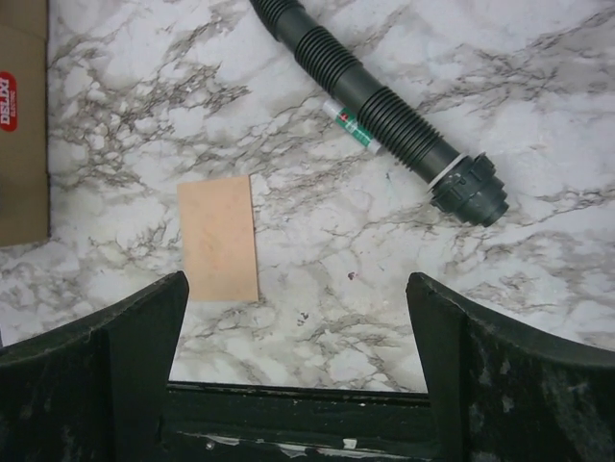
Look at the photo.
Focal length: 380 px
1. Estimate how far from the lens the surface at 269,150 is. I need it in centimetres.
~47 centimetres
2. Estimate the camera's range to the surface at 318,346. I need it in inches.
~18 inches
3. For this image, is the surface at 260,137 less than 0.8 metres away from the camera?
Yes
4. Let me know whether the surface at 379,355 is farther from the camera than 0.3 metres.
Yes
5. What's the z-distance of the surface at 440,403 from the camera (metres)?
~0.12 metres
